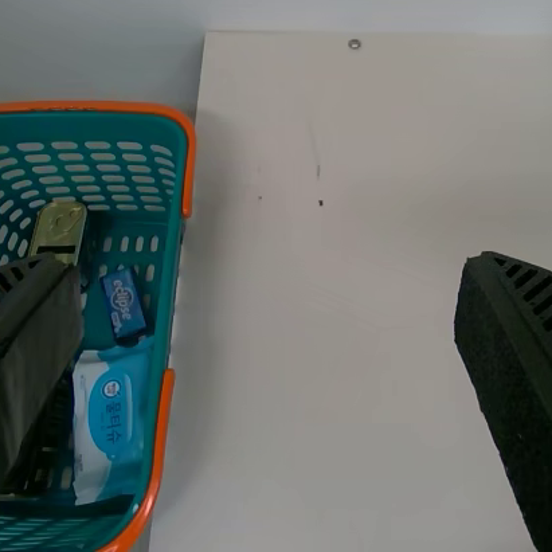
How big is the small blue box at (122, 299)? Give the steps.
True size ≈ 8.4 cm
Opposite edges: (115, 271), (133, 343)
Size in the image = √((133 − 115)² + (343 − 271)²) = 74 px
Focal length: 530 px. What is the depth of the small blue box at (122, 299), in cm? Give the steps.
Distance from the camera = focal length × true size ÷ size in the image = 530 × 8.4 ÷ 74 = 60.2 cm
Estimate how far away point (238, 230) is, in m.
0.485
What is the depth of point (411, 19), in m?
0.578
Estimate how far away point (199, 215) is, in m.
0.492
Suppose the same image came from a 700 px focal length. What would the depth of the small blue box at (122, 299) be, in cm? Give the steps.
Distance from the camera = focal length × true size ÷ size in the image = 700 × 8.4 ÷ 74 = 79.5 cm
